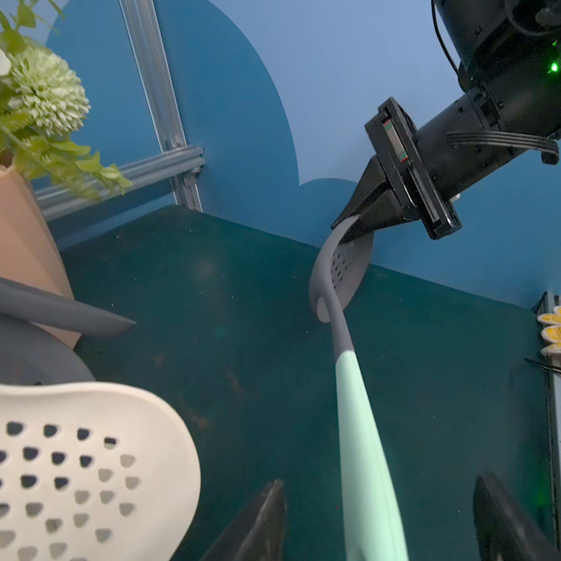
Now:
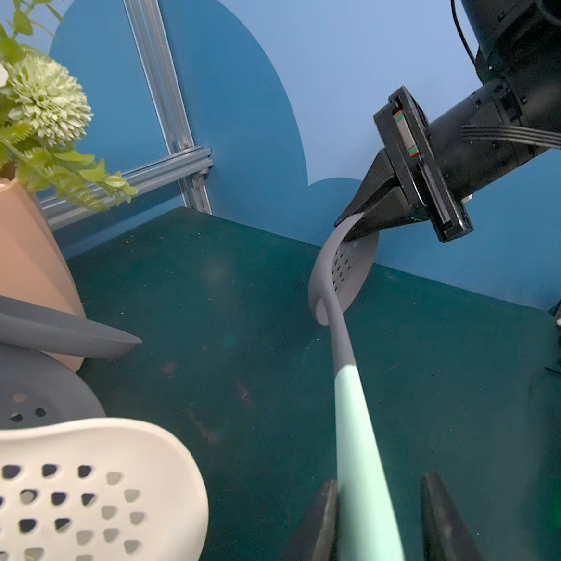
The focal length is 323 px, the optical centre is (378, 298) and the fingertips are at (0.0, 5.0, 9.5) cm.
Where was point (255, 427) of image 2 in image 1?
[245, 414]
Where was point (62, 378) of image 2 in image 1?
[60, 354]
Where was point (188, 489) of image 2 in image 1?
[182, 459]
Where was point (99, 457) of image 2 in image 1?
[98, 422]
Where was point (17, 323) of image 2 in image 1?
[17, 295]
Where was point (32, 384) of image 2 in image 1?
[31, 357]
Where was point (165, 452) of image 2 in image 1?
[161, 421]
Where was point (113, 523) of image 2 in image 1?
[109, 486]
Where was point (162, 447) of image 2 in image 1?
[158, 417]
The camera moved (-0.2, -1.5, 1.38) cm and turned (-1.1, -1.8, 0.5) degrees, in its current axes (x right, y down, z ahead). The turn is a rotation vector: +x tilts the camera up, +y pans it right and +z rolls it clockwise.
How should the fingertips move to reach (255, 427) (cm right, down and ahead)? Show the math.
In image 1: (245, 414)
Lens distortion: small
Corrected for the turn = (245, 414) rotated by (1.1, 1.8, -0.5) degrees = (259, 407)
Disparity in y = 407 − 427 = -20 px
Pixels from centre = 407 − 298 = 109 px
Depth = (focal length × move down − pixels from centre × move ahead) ÷ disparity = (323 × (-1.5) − 109 × 1.38) ÷ (-20) = (-484.5 − 150.42) ÷ (-20) = -634.92 ÷ (-20) = 31.7 cm
Right of the camera ≈ -12.0 cm
Down from the camera ≈ 11.8 cm
From the fingertips = (right, down, depth) − fingertips = (-12.0, 11.8, 31.7) − (0.0, 5.0, 9.5) = (-12.0, 6.8, 22.2) cm
Would the fingertips close on that exact spot? no
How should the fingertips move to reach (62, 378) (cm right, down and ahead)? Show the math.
In image 1: (60, 354)
Lens distortion: small
Corrected for the turn = (60, 354) rotated by (1.1, 1.8, -0.5) degrees = (81, 349)
Disparity in y = 349 − 378 = -29 px
Pixels from centre = 349 − 298 = 51 px
Depth = (focal length × move down − pixels from centre × move ahead) ÷ disparity = (323 × (-1.5) − 51 × 1.38) ÷ (-29) = (-484.5 − 70.38) ÷ (-29) = -554.88 ÷ (-29) = 19.1 cm
Right of the camera ≈ -18.7 cm
Down from the camera ≈ 4.4 cm
From the fingertips = (right, down, depth) − fingertips = (-18.7, 4.4, 19.1) − (0.0, 5.0, 9.5) = (-18.7, -0.6, 9.6) cm
Would the fingertips close on that exact spot? no
